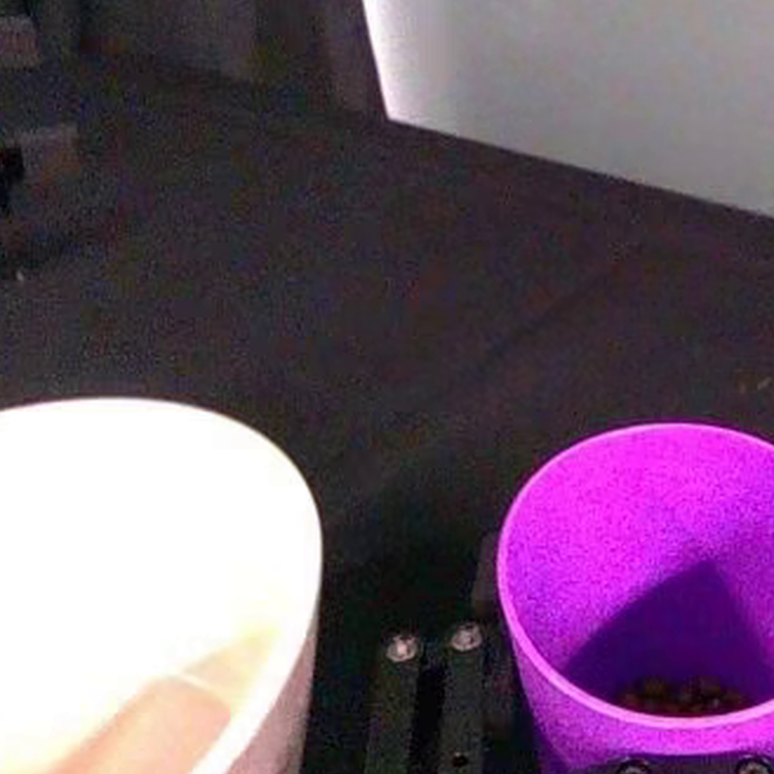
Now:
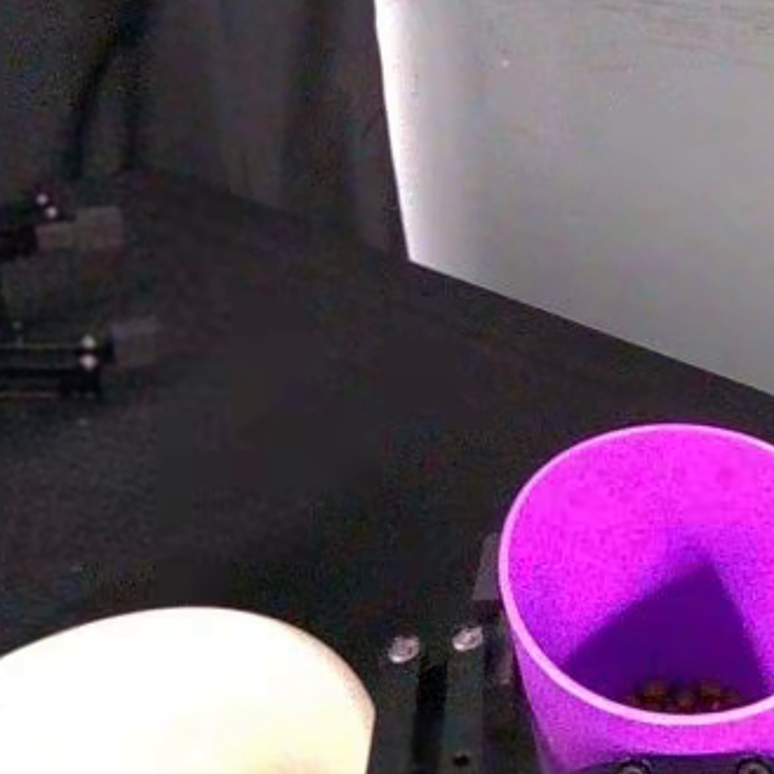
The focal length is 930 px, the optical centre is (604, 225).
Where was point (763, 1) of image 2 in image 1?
out of view
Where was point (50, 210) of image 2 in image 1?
out of view
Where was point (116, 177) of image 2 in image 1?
[71, 59]
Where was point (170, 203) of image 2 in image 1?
[128, 79]
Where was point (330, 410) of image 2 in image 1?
[294, 260]
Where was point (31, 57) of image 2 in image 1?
out of view
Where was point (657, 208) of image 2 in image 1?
[654, 70]
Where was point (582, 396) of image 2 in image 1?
[573, 233]
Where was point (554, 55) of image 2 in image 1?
out of view
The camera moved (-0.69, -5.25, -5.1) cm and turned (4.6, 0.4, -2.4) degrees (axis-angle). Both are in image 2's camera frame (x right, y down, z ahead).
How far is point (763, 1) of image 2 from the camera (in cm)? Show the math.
Match in image 1: out of view, so can't triangulate
Depth by eye ≈ 74.5 cm
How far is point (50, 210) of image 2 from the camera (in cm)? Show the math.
Match in image 1: out of view, so can't triangulate
Depth by eye ≈ 40.8 cm
